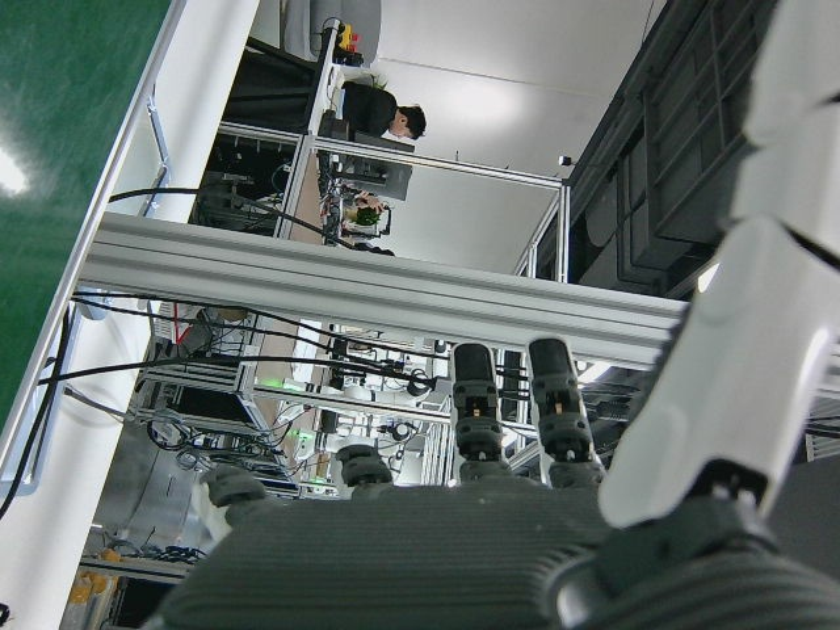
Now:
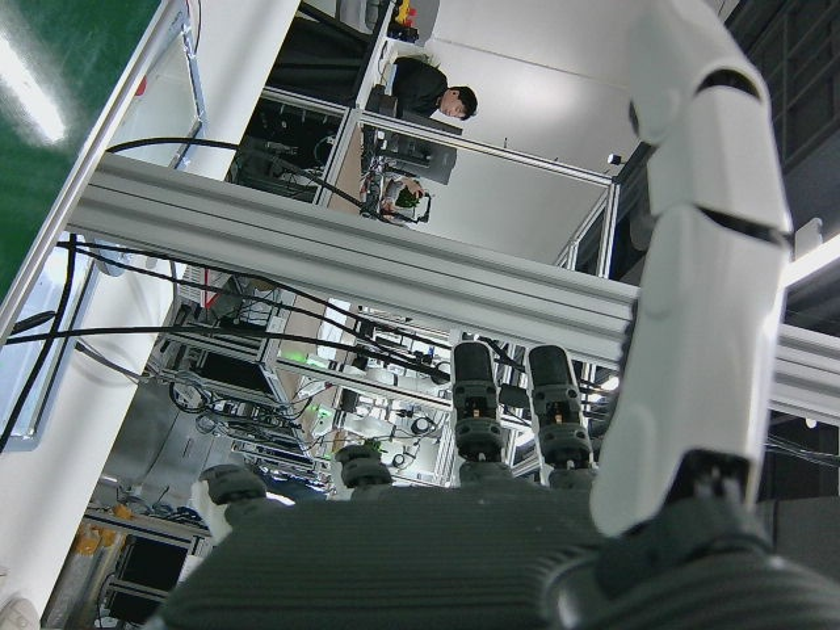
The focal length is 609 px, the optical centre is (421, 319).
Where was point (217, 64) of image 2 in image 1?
[174, 106]
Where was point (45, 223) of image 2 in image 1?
[61, 280]
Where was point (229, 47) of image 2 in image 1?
[184, 93]
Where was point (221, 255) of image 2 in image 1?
[207, 292]
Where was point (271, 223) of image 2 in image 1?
[249, 259]
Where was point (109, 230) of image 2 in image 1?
[104, 278]
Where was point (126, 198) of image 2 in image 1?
[117, 249]
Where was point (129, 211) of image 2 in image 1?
[120, 260]
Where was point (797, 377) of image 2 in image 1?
hidden
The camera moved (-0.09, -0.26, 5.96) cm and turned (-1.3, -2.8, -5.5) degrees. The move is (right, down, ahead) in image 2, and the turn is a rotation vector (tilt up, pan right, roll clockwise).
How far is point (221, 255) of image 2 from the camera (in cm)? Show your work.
Match in image 1: (207, 292)
Lens distortion: small
Corrected for the turn = (207, 292) rotated by (1.3, 2.8, 5.5) degrees = (244, 260)
Disparity in x = 244 - 221 = 23 px
Pixels from centre = 244 - 421 = -177 px
Depth = (focal length * move right - pixels from centre * move ahead) / disparity = (609 * (-0.09) - (-177) * 5.96) / 23 = (-54.81 - (-1054.92)) / 23 = 1000.11 / 23 = 43.5 cm
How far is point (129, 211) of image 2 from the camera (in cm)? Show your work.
Match in image 1: (120, 260)
Lens distortion: small
Corrected for the turn = (120, 260) rotated by (1.3, 2.8, 5.5) degrees = (163, 221)
Disparity in x = 163 - 129 = 34 px
Pixels from centre = 163 - 421 = -258 px
Depth = (focal length * move right - pixels from centre * move ahead) / disparity = (609 * (-0.09) - (-258) * 5.96) / 34 = (-54.81 - (-1537.68)) / 34 = 1482.87 / 34 = 43.6 cm
